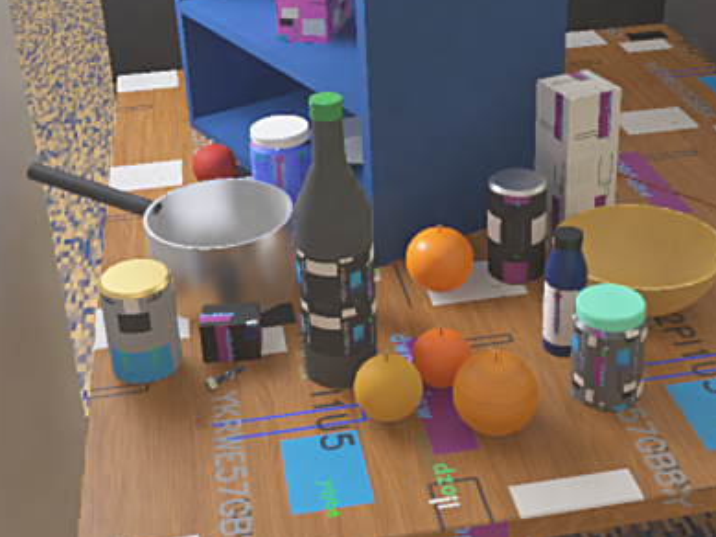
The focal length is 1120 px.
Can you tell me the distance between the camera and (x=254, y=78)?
5.740ft

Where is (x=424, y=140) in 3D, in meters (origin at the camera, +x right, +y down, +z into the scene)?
(0.078, -0.150, 1.305)

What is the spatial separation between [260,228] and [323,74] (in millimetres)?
204

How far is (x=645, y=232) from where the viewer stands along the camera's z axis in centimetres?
131.5

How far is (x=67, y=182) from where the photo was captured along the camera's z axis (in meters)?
1.336

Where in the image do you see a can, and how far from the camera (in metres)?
(516, 227), 1.258 metres

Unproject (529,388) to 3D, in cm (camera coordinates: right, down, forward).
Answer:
(15.7, 11.0, 104.4)

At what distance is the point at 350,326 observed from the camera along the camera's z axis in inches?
43.83

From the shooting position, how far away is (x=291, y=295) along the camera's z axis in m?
1.306

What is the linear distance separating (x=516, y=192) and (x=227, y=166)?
1.505ft

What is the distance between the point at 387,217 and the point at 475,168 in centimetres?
13.3

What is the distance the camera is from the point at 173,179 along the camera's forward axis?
5.196ft

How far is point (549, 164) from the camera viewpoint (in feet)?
4.306

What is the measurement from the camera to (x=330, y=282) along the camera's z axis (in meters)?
1.085
